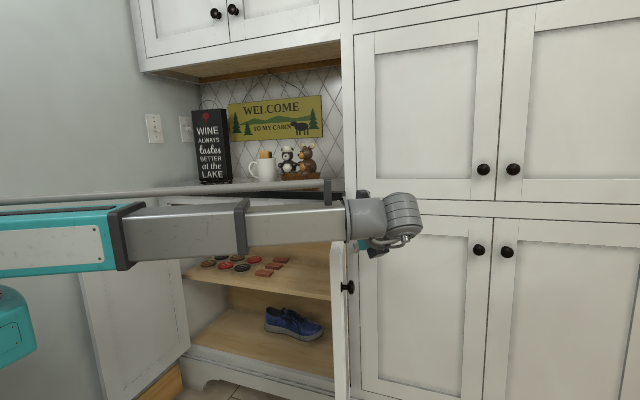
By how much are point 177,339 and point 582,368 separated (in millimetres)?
1395

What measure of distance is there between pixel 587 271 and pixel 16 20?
1.646 m

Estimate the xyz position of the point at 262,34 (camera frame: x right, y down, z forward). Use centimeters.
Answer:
(-18.1, -52.0, 97.7)

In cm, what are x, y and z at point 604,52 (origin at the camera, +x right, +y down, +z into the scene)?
(64.3, -33.3, 70.3)

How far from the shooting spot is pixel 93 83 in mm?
1030

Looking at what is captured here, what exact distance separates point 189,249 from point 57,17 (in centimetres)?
95.1

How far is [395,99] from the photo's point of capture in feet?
2.893

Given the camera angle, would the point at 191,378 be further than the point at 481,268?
Yes

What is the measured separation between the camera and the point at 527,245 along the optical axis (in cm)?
83.4

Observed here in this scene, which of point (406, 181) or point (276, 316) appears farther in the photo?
point (276, 316)

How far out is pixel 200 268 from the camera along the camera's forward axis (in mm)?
1418

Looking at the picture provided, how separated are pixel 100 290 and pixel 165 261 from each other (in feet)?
0.869

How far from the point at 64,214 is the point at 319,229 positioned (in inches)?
15.64

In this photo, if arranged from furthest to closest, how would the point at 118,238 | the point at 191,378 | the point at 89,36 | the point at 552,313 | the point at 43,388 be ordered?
the point at 191,378
the point at 89,36
the point at 43,388
the point at 552,313
the point at 118,238

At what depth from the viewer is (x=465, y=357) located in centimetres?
94.5

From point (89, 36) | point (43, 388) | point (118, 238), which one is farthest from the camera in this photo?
point (89, 36)

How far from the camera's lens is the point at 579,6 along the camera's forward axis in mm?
696

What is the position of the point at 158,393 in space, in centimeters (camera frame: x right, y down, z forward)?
(-66.7, 79.9, 128.6)

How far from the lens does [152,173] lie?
1250 millimetres

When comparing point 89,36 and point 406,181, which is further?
point 89,36

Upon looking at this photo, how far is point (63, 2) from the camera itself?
94.3cm

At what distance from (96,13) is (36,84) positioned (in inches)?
13.05

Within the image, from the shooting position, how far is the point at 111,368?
103.0 cm
